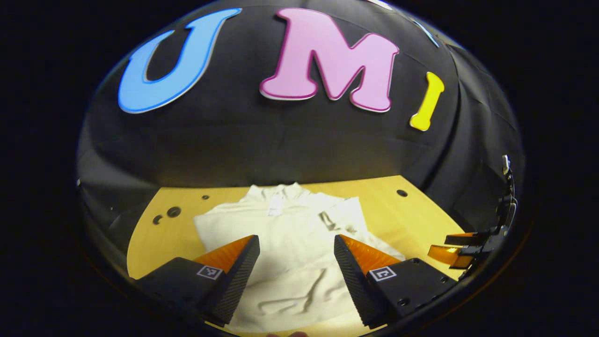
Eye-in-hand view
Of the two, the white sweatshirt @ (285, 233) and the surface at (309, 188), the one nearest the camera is the white sweatshirt @ (285, 233).
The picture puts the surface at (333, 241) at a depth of 32.8 cm.
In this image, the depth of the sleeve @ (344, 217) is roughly 37.2 cm.
